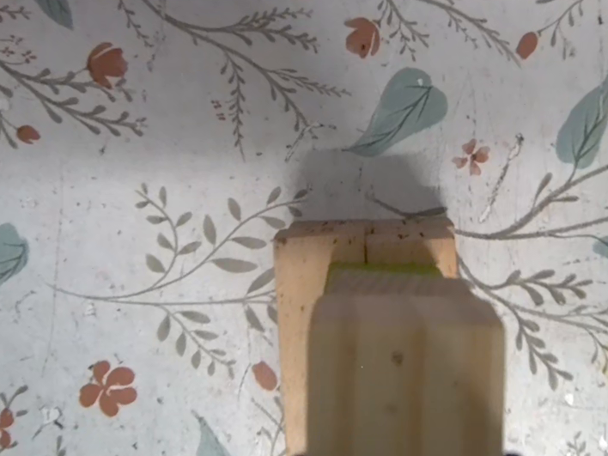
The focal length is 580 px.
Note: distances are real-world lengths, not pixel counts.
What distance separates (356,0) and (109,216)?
0.099m

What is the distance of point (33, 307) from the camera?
0.655 ft

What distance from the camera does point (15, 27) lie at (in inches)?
7.31

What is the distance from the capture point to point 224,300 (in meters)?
0.194

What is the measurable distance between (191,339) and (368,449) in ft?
0.391

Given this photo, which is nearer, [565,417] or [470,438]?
[470,438]

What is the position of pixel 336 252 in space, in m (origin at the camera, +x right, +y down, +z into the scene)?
(0.010, 0.006, 0.159)

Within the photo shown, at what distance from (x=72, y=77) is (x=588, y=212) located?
16.7 cm

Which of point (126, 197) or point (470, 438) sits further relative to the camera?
point (126, 197)

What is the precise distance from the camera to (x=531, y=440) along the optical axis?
0.193 m

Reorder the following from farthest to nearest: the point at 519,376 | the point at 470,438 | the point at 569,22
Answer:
1. the point at 519,376
2. the point at 569,22
3. the point at 470,438

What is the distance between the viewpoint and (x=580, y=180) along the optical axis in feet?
0.580

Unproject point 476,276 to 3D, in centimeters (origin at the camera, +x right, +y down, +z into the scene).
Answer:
(5.7, 1.5, 18.5)

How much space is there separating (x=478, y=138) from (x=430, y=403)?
0.369ft

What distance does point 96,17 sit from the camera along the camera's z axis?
0.183 m

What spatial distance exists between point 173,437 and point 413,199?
104 mm

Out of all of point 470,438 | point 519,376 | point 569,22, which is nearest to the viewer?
point 470,438

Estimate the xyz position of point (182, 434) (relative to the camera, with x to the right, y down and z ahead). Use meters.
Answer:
(-0.036, 0.060, 0.203)

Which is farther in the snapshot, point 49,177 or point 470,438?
point 49,177

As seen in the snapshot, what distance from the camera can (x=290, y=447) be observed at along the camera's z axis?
170 millimetres

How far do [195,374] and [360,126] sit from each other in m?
0.090

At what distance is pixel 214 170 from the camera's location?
0.187 m

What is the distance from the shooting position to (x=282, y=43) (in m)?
0.179
